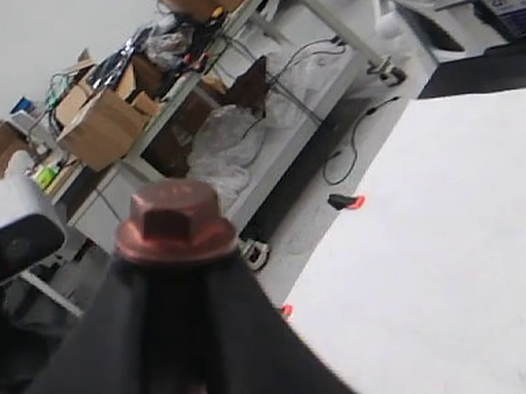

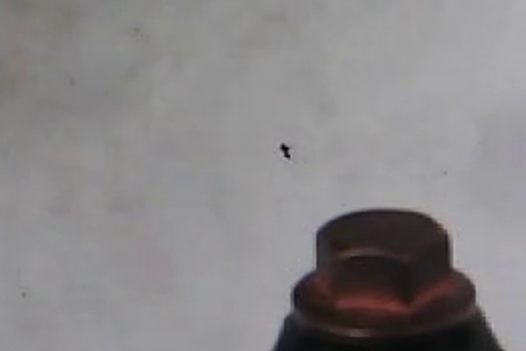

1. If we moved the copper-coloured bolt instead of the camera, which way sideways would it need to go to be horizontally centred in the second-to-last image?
right
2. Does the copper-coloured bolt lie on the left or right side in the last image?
right
